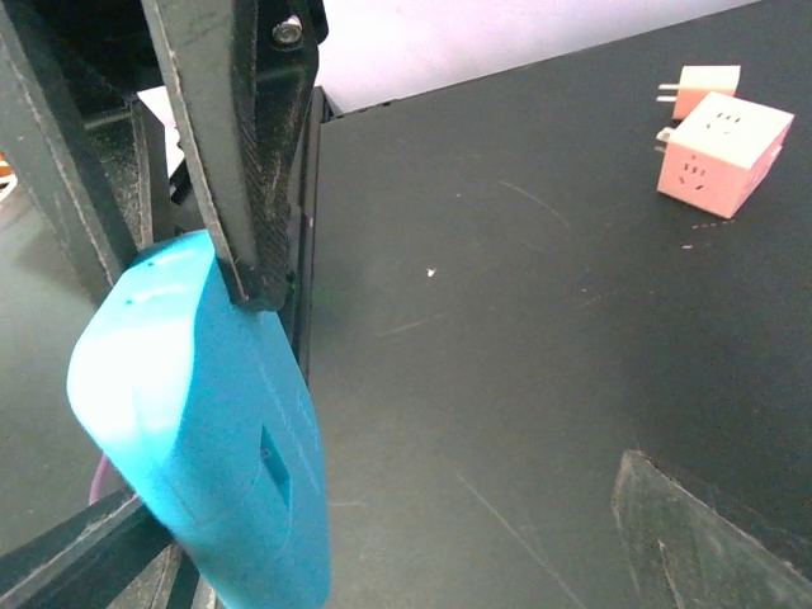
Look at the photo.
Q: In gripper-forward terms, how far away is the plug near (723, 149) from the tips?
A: roughly 28.9 centimeters
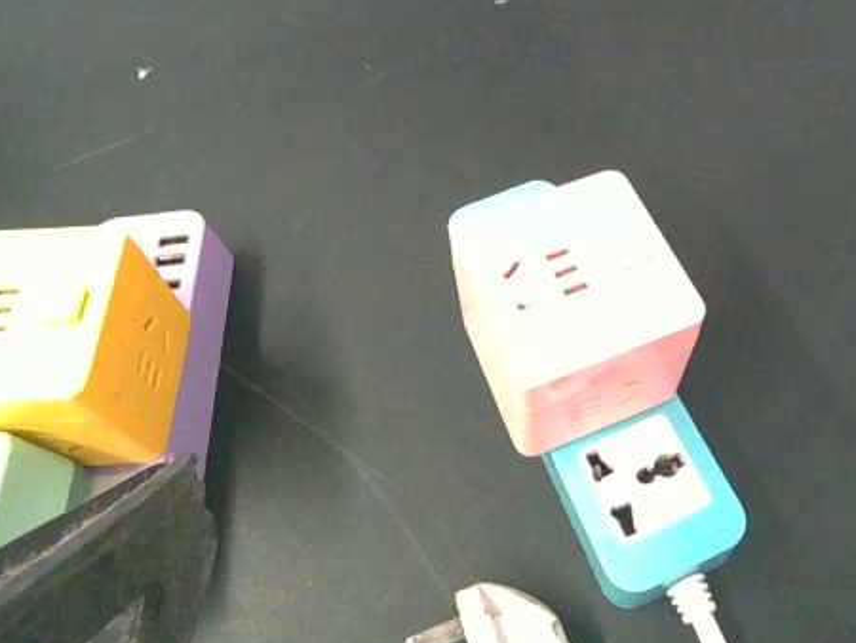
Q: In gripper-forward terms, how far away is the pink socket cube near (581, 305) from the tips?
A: roughly 10.9 centimeters
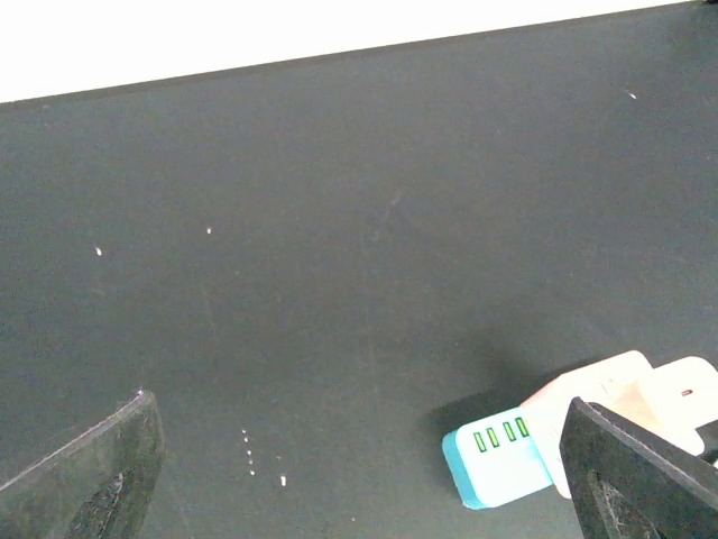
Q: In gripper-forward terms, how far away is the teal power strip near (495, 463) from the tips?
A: roughly 12.5 centimeters
